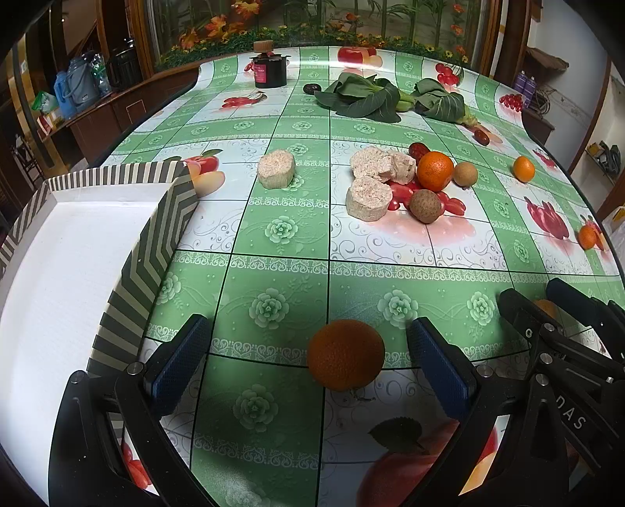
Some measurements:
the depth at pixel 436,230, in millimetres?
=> Around 153 millimetres.
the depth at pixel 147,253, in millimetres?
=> Around 109 millimetres.
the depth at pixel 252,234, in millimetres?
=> Around 149 millimetres.
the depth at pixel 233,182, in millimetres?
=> Around 180 millimetres.
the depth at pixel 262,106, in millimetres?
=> Around 280 millimetres.
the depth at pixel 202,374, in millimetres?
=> Around 99 millimetres.
